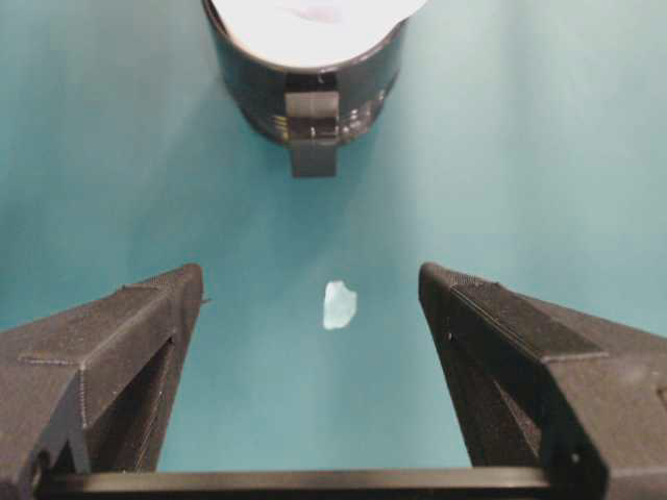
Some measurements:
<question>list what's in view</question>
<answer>gripper fingers, dark round object, white scrap, teal surface</answer>
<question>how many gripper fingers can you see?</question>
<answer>There are two gripper fingers.</answer>
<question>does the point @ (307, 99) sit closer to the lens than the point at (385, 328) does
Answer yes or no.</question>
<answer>yes</answer>
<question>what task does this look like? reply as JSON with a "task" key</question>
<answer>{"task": "moving the open gripper toward items on a table"}</answer>
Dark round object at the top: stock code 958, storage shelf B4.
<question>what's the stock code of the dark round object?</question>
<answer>958</answer>
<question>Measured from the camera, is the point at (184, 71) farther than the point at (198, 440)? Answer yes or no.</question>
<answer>yes</answer>
